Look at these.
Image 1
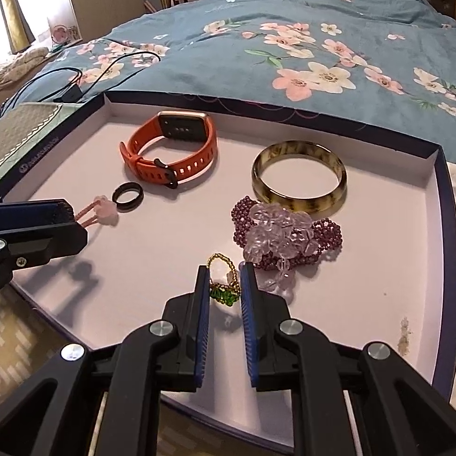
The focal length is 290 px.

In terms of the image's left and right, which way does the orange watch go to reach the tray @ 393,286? right
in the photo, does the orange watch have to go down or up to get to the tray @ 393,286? down
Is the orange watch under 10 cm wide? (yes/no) yes
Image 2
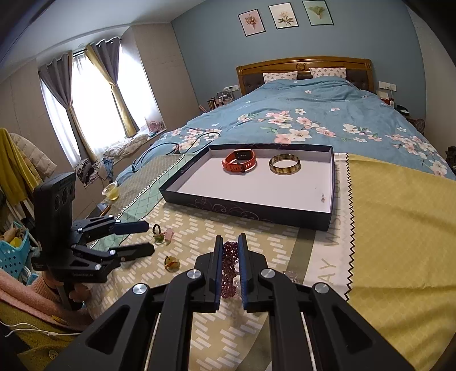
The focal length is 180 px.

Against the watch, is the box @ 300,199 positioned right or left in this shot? right
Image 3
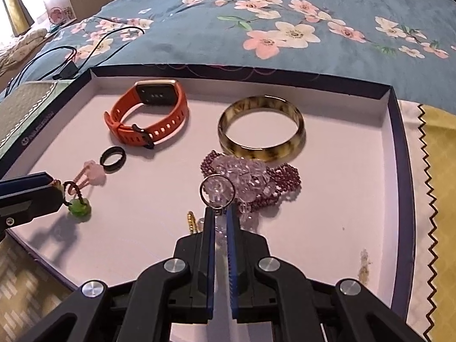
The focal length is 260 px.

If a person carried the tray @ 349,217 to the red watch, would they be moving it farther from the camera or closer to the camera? farther
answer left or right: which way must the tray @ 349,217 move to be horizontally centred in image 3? left
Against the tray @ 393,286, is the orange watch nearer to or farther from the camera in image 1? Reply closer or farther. farther
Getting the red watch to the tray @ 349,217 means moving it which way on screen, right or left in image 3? right
